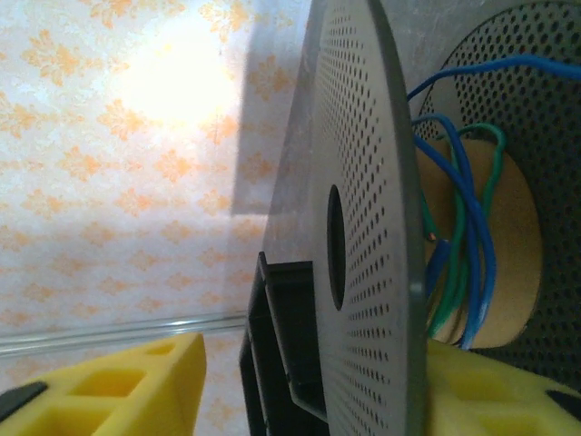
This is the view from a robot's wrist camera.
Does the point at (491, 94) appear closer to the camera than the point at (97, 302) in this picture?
Yes.

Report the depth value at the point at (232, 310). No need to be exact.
833 mm.

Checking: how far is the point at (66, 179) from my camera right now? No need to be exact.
501 mm.

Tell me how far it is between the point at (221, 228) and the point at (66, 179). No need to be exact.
251 mm.

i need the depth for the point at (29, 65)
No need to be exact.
393 mm.

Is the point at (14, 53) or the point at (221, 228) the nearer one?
The point at (14, 53).

